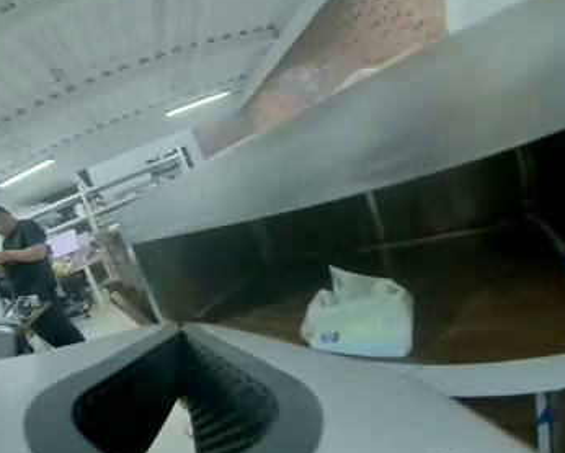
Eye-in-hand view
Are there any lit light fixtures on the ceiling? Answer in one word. Yes
I want to know how far the surface at column 103, row 46 is from the camera. (in centimeters) Answer in a sentence. The camera is 135.8 centimeters from the surface at column 103, row 46.
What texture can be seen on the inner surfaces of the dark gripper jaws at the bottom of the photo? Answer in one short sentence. The inner surfaces have a ribbed, grid-like texture.
depth of the pack @ column 360, row 316
(in centimeters) Tell me briefly. Maybe 32.0 centimeters.
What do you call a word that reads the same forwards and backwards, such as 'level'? A palindrome
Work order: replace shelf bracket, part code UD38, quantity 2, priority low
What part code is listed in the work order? UD38
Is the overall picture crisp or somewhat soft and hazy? Somewhat soft and hazy
